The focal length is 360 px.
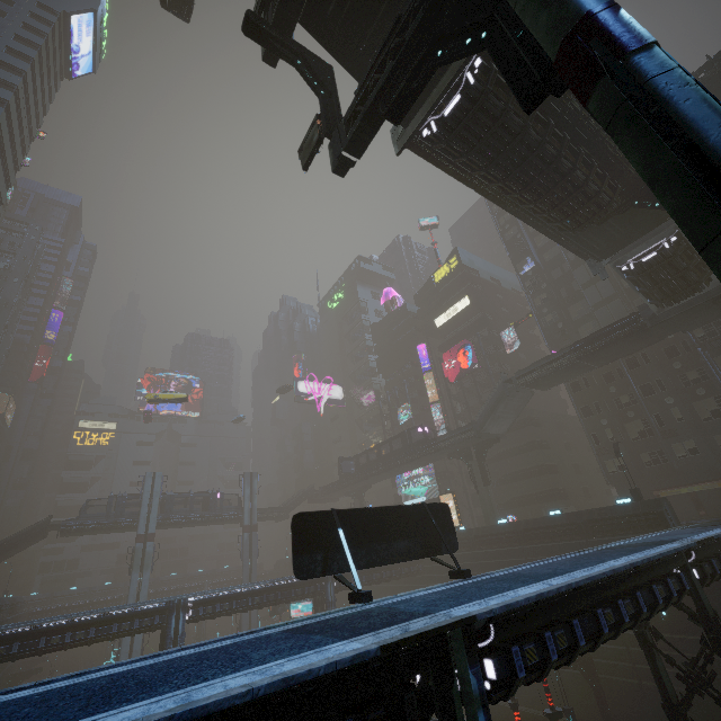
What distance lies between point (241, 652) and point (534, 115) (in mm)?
19865

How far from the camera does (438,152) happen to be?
16.6 metres

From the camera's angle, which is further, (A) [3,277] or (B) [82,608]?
(A) [3,277]

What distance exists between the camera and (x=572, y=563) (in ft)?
43.1

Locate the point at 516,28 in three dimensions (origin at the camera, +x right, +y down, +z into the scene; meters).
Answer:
(2.79, -5.94, 6.46)

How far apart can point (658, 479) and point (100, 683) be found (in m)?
44.2

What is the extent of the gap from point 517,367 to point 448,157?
43137 mm

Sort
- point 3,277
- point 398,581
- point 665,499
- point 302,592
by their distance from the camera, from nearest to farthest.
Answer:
point 665,499 → point 302,592 → point 398,581 → point 3,277

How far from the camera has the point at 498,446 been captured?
160 feet

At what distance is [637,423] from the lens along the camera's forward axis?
121ft

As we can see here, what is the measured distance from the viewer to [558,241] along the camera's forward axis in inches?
950

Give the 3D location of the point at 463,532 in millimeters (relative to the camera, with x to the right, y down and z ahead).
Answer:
(11339, 18899, 39656)

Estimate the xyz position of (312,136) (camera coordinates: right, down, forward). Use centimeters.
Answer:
(-181, -843, 1359)

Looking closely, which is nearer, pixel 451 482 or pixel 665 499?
pixel 665 499

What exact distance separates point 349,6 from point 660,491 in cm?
4406

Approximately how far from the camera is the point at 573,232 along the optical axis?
68.8 feet

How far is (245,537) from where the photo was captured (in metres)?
54.5

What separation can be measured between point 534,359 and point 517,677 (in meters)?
56.8

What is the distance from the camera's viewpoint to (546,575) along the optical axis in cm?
1125

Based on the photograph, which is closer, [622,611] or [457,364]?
[622,611]

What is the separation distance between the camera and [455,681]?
707 centimetres

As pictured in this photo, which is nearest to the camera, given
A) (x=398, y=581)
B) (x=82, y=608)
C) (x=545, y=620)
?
(x=545, y=620)

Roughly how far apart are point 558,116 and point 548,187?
9.66ft
